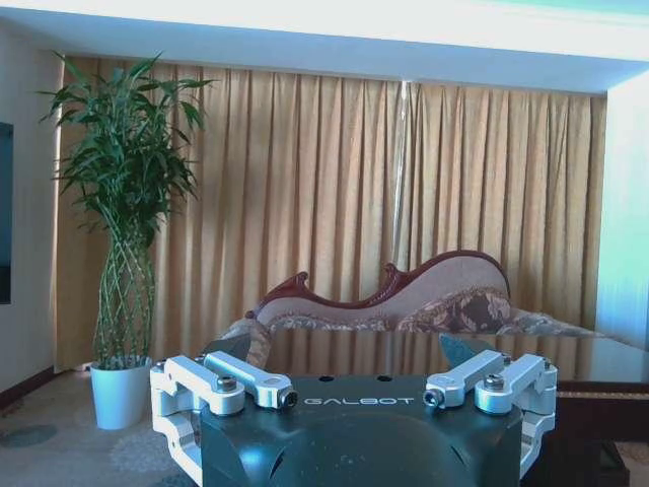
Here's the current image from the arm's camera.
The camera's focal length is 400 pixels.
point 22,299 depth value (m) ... 2.59
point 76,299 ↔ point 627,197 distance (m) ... 3.91
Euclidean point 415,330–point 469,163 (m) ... 1.60
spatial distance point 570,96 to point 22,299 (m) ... 4.33
